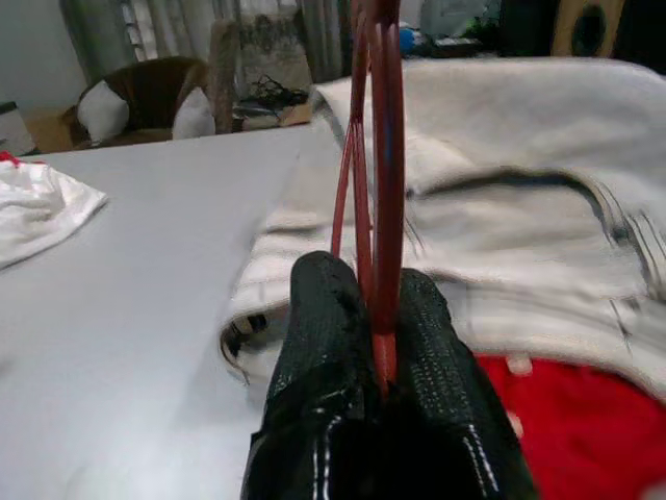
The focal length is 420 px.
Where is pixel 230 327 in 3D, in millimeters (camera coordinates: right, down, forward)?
(-55, 44, 230)

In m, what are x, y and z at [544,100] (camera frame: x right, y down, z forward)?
(0.143, -0.098, 0.278)

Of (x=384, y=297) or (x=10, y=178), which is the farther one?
(x=10, y=178)

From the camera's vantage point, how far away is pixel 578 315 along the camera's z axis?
211 millimetres

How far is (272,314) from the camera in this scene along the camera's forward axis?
0.778 feet

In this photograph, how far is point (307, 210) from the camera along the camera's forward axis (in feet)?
1.144

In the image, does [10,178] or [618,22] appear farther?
[618,22]

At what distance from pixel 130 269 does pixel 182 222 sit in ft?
0.293

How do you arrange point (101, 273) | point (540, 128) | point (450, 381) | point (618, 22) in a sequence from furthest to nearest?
1. point (618, 22)
2. point (101, 273)
3. point (540, 128)
4. point (450, 381)

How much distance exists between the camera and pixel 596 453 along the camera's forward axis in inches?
6.46

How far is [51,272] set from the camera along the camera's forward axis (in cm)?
39.8

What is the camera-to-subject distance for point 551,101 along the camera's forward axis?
0.907 ft

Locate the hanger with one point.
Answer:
[377,155]

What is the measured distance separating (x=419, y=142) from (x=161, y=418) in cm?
25.2

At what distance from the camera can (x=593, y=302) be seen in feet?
0.722

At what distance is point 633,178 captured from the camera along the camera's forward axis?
25.2 cm

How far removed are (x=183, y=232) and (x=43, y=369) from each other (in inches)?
7.31

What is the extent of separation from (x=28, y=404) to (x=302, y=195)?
242 millimetres
